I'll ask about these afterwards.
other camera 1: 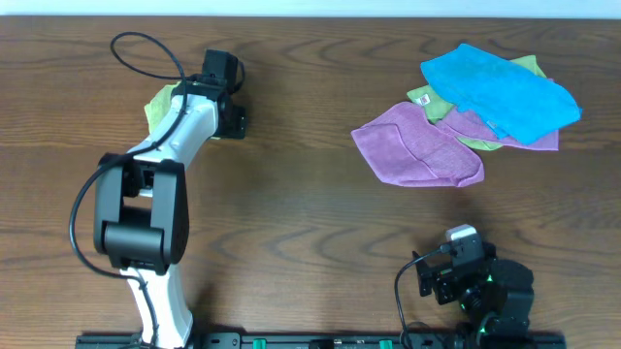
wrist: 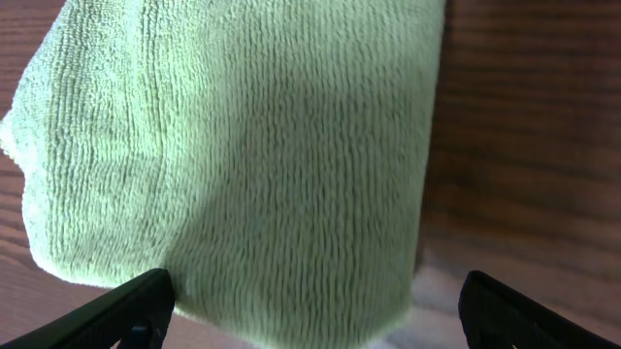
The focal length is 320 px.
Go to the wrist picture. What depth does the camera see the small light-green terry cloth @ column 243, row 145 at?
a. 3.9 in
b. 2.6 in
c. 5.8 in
a. 3.9 in

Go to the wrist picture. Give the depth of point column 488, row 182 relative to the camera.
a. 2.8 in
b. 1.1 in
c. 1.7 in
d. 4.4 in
d. 4.4 in

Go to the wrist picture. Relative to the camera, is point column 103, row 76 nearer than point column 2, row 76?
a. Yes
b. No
a. Yes

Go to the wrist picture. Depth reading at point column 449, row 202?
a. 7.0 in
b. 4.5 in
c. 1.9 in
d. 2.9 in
b. 4.5 in

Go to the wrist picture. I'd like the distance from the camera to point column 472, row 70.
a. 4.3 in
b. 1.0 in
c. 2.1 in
a. 4.3 in

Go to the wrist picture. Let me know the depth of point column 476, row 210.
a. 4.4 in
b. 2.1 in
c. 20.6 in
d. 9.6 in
a. 4.4 in

